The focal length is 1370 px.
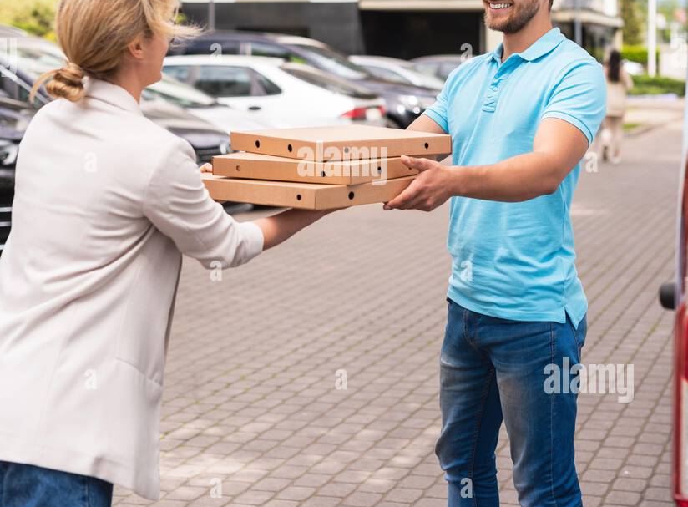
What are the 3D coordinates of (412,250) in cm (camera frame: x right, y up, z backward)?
(62, 3, -1239)

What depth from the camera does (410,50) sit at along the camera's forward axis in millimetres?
37385

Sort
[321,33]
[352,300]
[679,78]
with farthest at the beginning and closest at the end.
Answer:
1. [679,78]
2. [321,33]
3. [352,300]

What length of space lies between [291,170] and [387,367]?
478cm

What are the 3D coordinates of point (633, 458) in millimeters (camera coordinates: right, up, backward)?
(1257, -888, -6007)

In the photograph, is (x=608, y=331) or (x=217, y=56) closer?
(x=608, y=331)

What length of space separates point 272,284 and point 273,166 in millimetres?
7461

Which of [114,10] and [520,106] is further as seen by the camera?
[520,106]

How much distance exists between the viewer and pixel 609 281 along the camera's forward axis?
35.1 ft

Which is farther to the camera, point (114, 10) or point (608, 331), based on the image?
point (608, 331)

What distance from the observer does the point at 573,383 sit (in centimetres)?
357

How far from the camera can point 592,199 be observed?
55.7 ft

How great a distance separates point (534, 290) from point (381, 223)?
35.4 feet

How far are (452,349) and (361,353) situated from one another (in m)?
4.36

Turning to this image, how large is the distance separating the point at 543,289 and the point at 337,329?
17.6ft

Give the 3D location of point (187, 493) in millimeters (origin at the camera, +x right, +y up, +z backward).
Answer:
(-621, -949, -5484)

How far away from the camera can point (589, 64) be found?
11.4ft

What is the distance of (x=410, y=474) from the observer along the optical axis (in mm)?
5769

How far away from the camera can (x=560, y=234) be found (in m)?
3.57

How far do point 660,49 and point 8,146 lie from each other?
73346mm

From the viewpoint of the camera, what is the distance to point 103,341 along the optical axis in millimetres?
2773

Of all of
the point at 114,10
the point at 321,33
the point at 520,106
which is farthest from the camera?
the point at 321,33

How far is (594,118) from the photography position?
3.41m
